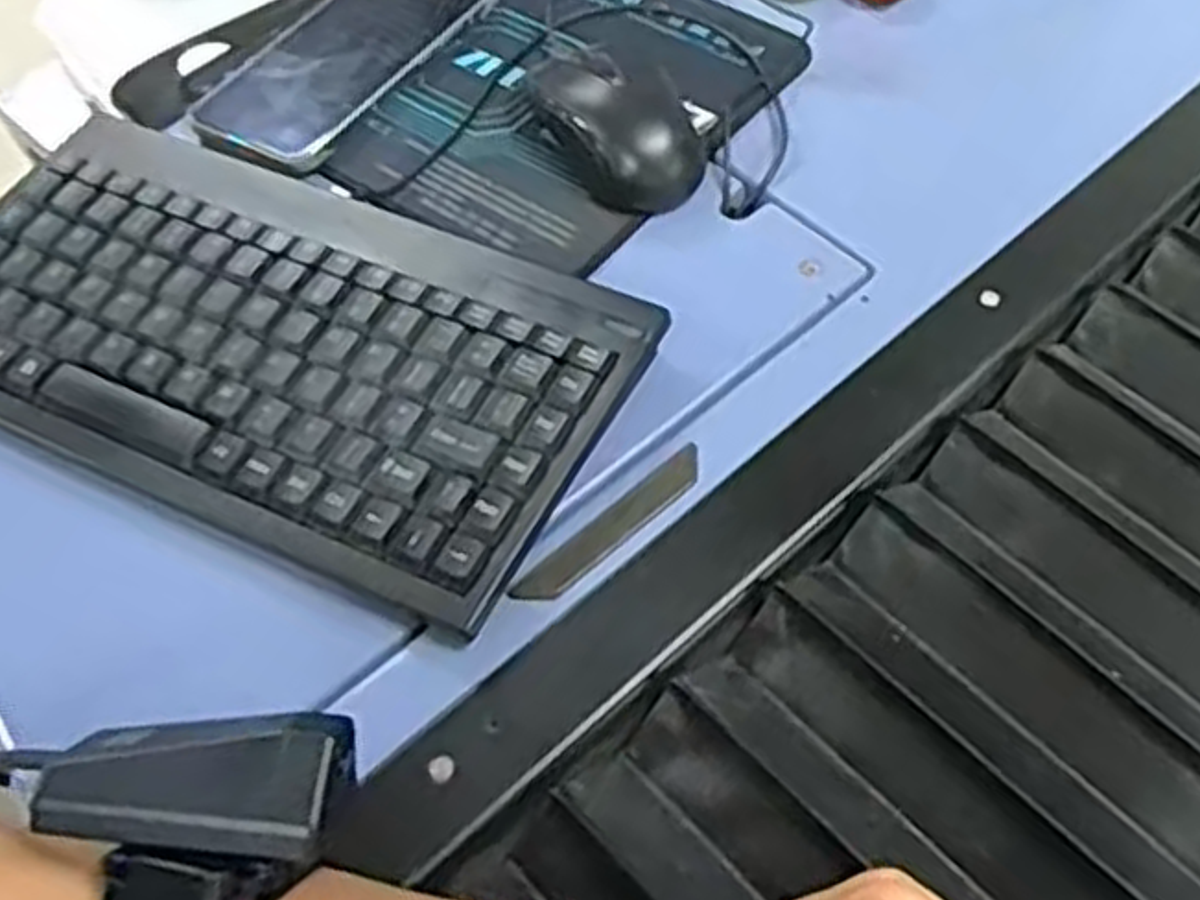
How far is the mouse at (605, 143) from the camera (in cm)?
54.7
